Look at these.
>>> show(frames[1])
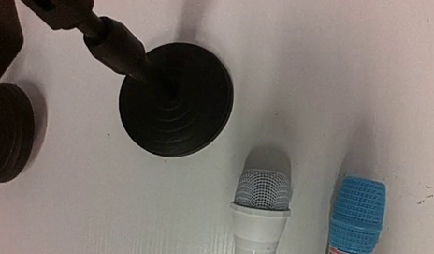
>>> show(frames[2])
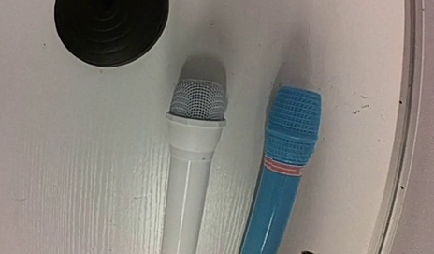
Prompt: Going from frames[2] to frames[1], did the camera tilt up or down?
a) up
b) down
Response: a)

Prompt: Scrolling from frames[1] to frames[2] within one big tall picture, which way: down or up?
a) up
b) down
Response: b)

